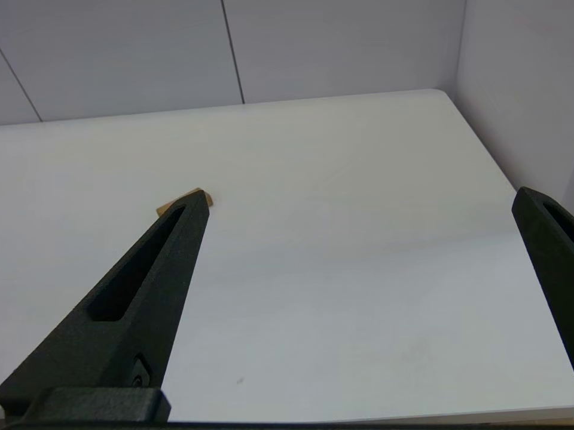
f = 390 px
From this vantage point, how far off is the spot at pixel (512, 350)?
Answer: 269 mm from the camera.
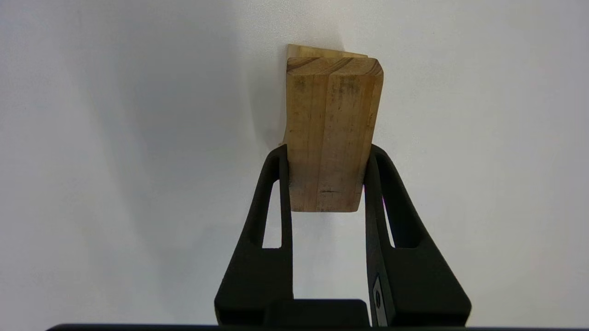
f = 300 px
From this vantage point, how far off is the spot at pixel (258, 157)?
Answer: 176 mm from the camera.
